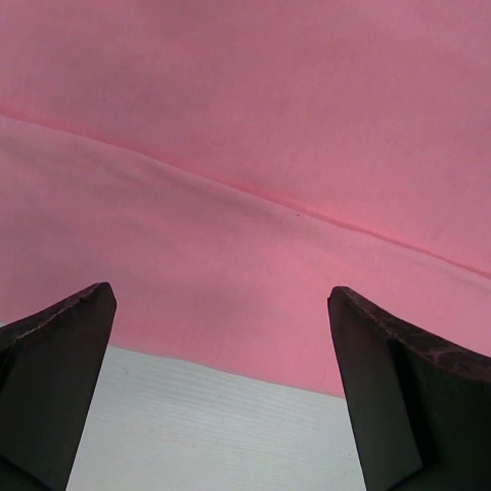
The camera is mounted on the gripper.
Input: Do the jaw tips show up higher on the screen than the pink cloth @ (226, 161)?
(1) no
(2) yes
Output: 1
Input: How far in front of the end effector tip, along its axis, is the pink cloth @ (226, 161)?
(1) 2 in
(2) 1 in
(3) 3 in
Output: 3
